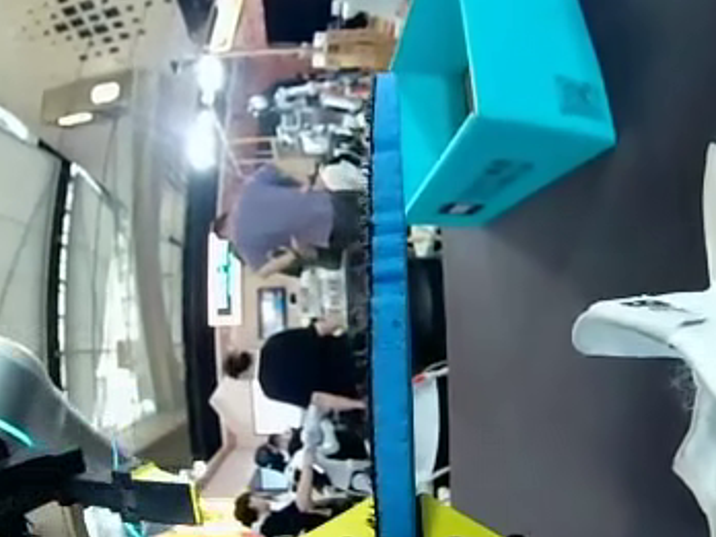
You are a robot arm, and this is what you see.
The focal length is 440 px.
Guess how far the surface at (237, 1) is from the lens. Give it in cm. About 529.9cm
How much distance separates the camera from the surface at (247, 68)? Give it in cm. About 567.0cm
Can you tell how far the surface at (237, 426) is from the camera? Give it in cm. About 611.5cm
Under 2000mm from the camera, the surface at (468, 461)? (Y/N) Y
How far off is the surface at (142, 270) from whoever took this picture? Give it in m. About 6.079m
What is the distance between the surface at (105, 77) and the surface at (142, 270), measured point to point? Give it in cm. About 307.3cm
